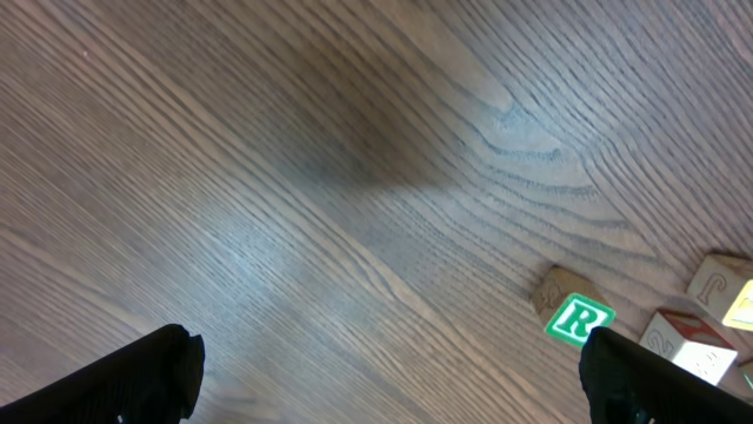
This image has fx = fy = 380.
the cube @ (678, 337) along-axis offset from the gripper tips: 9.5 centimeters.
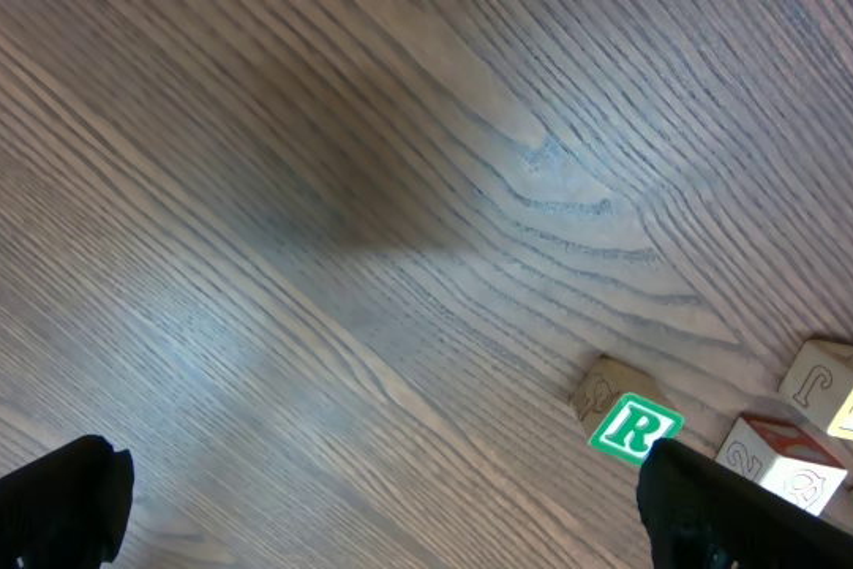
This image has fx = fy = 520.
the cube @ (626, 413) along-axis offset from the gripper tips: 9.8 centimeters.
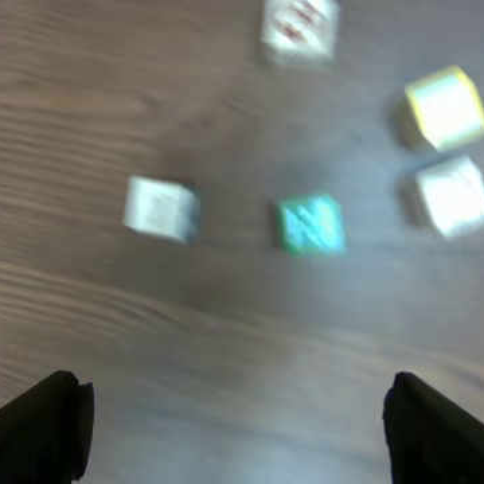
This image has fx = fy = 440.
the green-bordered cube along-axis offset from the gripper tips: 14.9 centimeters.
